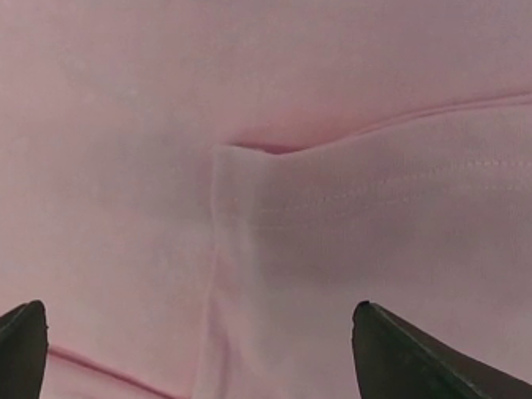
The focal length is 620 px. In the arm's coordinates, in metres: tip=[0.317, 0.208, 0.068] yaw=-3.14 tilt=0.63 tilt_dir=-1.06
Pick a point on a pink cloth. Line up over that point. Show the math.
Pink cloth: at (199, 104)
Going straight down, the gripper lands at: (259, 243)
Error right in the picture ≈ -0.019 m
Error up in the picture ≈ 0.043 m
Picture right, in the arm's axes = (cos(yaw), sin(yaw)) = (cos(-3.14), sin(-3.14)) = (-1.000, -0.002)
Picture up, in the arm's axes = (-sin(yaw), cos(yaw)) = (0.002, -1.000)
Move = error right · picture right + error up · picture up = -0.019 · (-1.000, -0.002) + 0.043 · (0.002, -1.000) = (0.019, -0.043) m
Goal = tip + move = (0.317, 0.208) + (0.019, -0.043) = (0.336, 0.165) m
Distance to move = √(0.019² + (-0.043)²) = 0.047 m
Lined up to begin with (within 0.02 m)? 0.047 ≥ 0.02, so no
